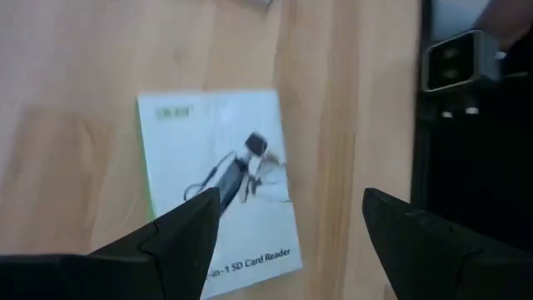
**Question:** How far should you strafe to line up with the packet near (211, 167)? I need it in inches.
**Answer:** Left 1.7 in

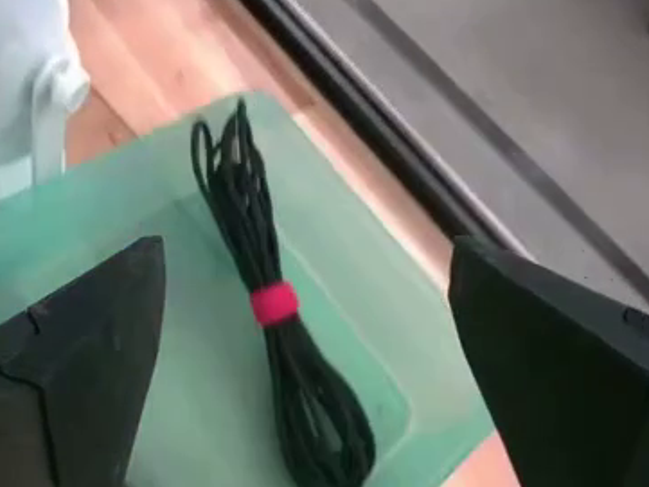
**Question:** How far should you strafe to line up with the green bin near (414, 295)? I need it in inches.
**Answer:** Right 2.9 in

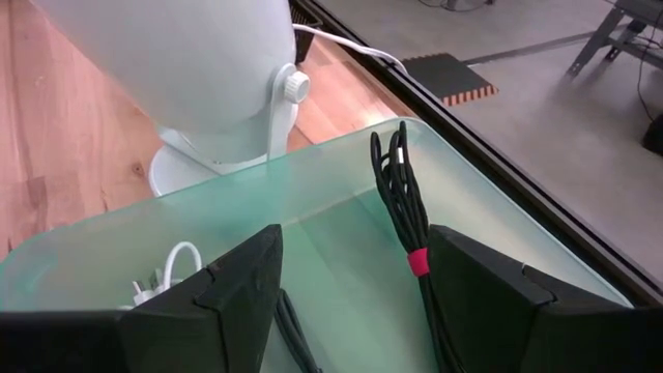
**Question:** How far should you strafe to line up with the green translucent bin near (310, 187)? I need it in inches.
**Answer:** Left 1.0 in

